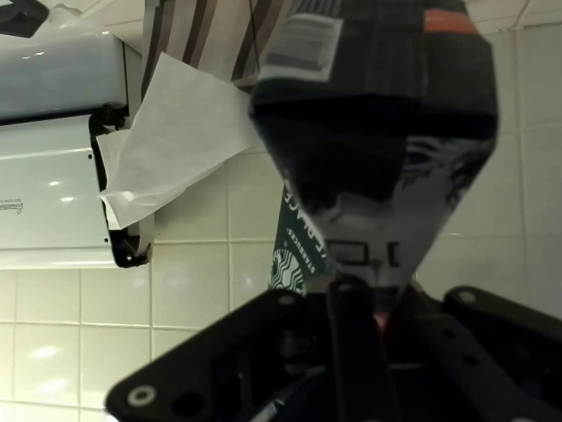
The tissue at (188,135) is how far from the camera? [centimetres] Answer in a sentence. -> In this image, the depth of the tissue at (188,135) is roughly 25.6 cm.
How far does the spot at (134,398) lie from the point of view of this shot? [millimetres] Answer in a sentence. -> In this image, the depth of the spot at (134,398) is roughly 84 mm.
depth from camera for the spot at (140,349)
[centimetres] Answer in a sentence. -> The distance from the camera to the spot at (140,349) is 53.6 cm.
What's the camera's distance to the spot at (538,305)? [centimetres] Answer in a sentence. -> Looking through the camera, the spot at (538,305) is about 43.5 cm away.
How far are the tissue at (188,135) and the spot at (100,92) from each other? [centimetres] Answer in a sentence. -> The segment joining the tissue at (188,135) and the spot at (100,92) has a length of 25.6 cm.
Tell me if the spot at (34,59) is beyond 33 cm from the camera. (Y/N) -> Y
